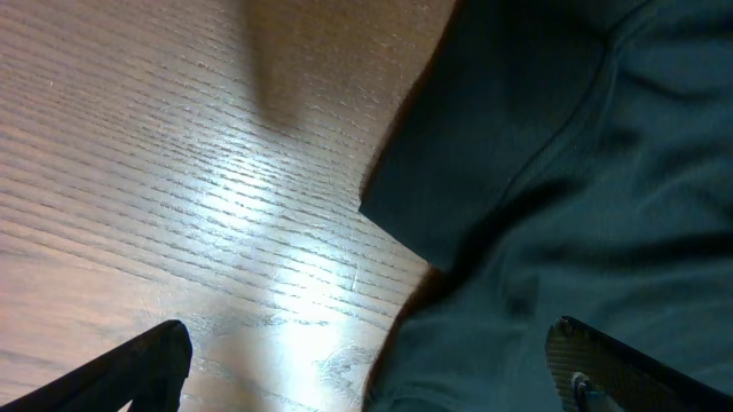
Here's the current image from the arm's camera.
The sideways correction needed to align the end effector with the garment located at (551, 187) is 92 millimetres right.
The garment located at (551, 187) is at a depth of 186 millimetres.
